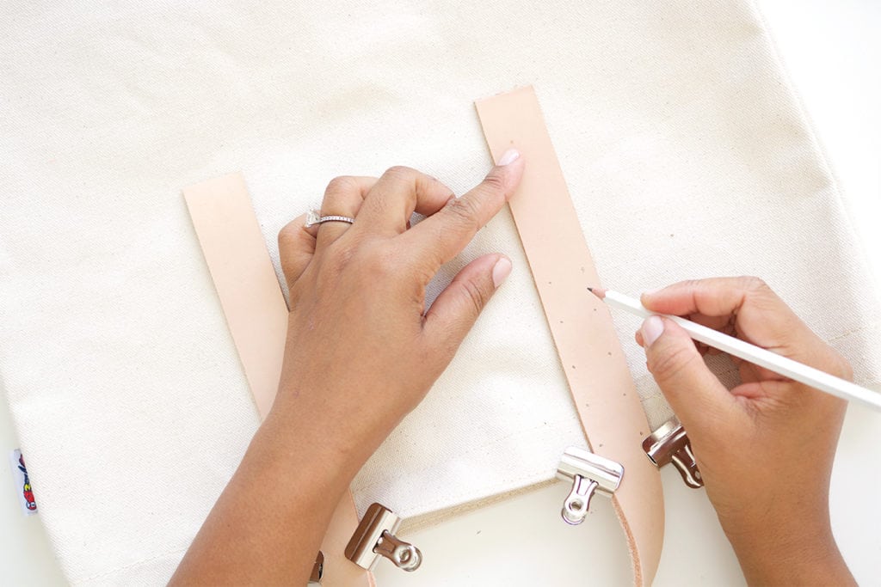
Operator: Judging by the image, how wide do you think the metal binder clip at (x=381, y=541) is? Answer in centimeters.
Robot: 3.0
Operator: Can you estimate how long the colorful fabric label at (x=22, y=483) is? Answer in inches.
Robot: 1.4
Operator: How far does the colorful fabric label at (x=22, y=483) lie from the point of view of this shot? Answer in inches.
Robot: 19.8
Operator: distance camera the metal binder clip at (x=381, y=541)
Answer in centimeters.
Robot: 46.5
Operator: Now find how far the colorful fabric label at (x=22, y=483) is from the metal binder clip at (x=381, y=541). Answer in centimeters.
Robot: 20.0
